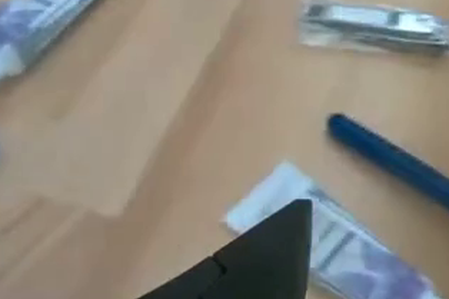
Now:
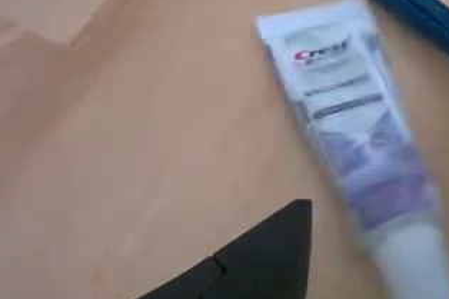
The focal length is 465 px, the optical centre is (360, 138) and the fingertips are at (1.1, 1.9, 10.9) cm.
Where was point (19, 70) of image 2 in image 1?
[87, 244]
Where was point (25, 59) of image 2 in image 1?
[89, 234]
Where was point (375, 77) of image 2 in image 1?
[339, 221]
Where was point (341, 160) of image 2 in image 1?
[358, 290]
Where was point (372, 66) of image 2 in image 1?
[332, 213]
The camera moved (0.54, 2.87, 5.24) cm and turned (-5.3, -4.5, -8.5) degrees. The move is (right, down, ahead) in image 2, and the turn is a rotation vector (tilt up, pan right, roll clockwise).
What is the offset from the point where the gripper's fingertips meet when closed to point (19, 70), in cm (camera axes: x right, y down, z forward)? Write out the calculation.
Same point in image 1: (87, 244)
Lens distortion: small
With the camera's turn undone = (87, 244) rotated by (5.3, 4.5, 8.5) degrees = (128, 160)
Disparity in x = 128 - 19 = 109 px
Pixels from centre = 128 - 360 = -232 px
Depth = (focal length × move right - pixels from centre × move ahead) / disparity = (465 × 0.54 - (-232) × 5.24) / 109 = (251.1 - (-1215.68)) / 109 = 1466.78 / 109 = 13.5 cm
Right of the camera ≈ -10.1 cm
Down from the camera ≈ -2.0 cm
From the fingertips = (right, down, depth) - fingertips = (-10.1, -2.0, 13.5) - (1.1, 1.9, 10.9) = (-11.2, -3.9, 2.6) cm
If I closed now, would that point be between the fingertips? no
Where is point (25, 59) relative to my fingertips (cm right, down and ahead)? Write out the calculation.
Same point in image 1: (89, 234)
Lens distortion: small
With the camera's turn undone = (89, 234) rotated by (5.3, 4.5, 8.5) degrees = (131, 151)
Disparity in x = 131 - 25 = 106 px
Pixels from centre = 131 - 360 = -229 px
Depth = (focal length × move right - pixels from centre × move ahead) / disparity = (465 × 0.54 - (-229) × 5.24) / 106 = (251.1 - (-1199.96)) / 106 = 1451.06 / 106 = 13.7 cm
Right of the camera = (x - centre x) × depth / focal length = (25 - 360) × 13.7 / 465 = -9.9 cm
Down from the camera = (y - centre y) × depth / focal length = (59 - 138) × 13.7 / 465 = -2.3 cm
From the fingertips = (right, down, depth) - fingertips = (-9.9, -2.3, 13.7) - (1.1, 1.9, 10.9) = (-11.0, -4.2, 2.8) cm
If I closed now, would that point be between the fingertips? no
